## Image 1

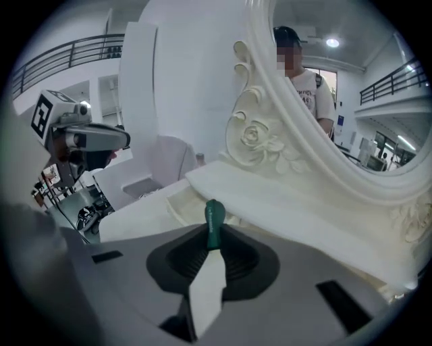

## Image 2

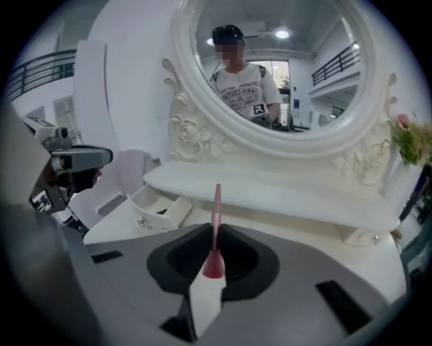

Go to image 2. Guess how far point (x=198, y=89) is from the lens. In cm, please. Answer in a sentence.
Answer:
Point (x=198, y=89) sits 19.0 cm from the camera.
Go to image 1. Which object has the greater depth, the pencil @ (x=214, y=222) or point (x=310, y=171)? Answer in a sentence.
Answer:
Depth comparison of the pencil @ (x=214, y=222) and point (x=310, y=171): the farther is point (x=310, y=171).
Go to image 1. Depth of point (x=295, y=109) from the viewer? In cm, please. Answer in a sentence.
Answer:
Point (x=295, y=109) sits 13.3 cm from the camera.
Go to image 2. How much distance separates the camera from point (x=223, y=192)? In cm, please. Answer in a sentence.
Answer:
Along the camera's viewing axis, point (x=223, y=192) is 19.1 cm out.
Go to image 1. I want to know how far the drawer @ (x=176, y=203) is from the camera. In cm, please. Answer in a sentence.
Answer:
Measured from the camera, the drawer @ (x=176, y=203) is 22.9 cm away.
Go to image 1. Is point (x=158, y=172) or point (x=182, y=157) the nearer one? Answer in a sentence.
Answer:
Looking at point (x=158, y=172) and point (x=182, y=157), the camera sits closer to point (x=182, y=157).
